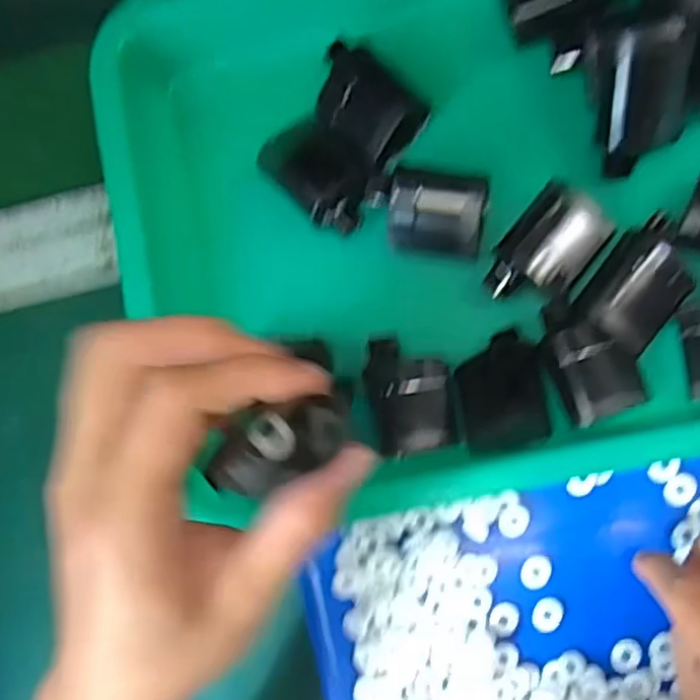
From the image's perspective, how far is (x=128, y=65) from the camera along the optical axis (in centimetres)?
37.7

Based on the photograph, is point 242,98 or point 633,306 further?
point 242,98

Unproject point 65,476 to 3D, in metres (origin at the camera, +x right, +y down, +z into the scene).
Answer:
(-0.081, 0.039, 0.214)

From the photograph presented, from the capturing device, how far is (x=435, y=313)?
323mm

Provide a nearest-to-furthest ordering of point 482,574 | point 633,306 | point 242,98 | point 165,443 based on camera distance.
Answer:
point 165,443
point 633,306
point 482,574
point 242,98

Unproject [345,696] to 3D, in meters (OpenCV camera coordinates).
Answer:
(-0.002, 0.167, 0.318)

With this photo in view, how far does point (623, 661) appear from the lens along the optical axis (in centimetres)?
30.0

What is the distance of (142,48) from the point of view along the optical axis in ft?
1.243

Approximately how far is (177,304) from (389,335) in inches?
3.91

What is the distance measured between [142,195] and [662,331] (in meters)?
0.247

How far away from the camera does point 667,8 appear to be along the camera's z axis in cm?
31.3

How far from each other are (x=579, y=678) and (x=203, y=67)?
1.132ft

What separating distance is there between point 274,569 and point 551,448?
14.3 centimetres

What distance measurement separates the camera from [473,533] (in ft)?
1.084

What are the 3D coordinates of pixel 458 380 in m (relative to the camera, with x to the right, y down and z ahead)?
(0.050, 0.015, 0.313)

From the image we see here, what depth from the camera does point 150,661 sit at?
212mm

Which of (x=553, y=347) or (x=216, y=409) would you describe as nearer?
(x=216, y=409)

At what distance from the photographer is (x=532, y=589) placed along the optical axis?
1.048 ft

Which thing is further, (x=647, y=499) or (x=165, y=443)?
(x=647, y=499)

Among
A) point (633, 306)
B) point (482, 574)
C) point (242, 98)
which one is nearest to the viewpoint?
point (633, 306)

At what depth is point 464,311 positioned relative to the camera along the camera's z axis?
0.319 m

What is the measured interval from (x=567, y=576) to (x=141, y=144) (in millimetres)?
289

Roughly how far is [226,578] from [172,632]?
2.2 cm
